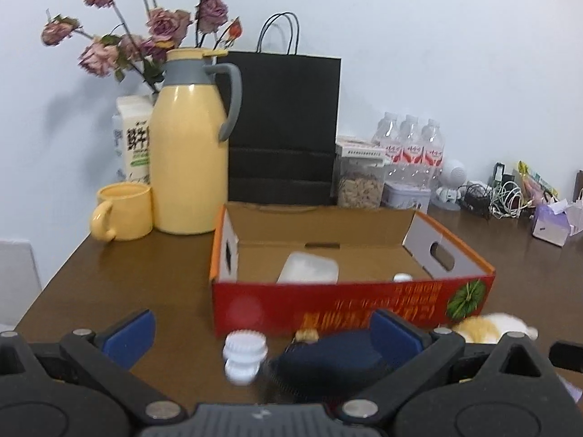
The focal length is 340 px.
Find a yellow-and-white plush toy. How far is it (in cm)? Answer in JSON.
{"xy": [485, 327], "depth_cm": 25.4}
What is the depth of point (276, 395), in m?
0.266
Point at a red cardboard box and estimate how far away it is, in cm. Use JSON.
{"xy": [351, 310], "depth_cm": 32.6}
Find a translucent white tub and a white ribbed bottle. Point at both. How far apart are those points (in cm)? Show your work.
Translucent white tub: at (308, 267), depth: about 37.0 cm
White ribbed bottle: at (244, 353), depth: about 28.7 cm
Difference across the image: about 9.5 cm
Depth difference = 37.0 - 28.7 = 8.3 cm
Distance = sqrt(difference across the image^2 + depth difference^2) = sqrt(9.5^2 + 8.3^2) = 12.6 cm
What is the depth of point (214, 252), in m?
0.357
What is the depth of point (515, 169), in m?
0.832
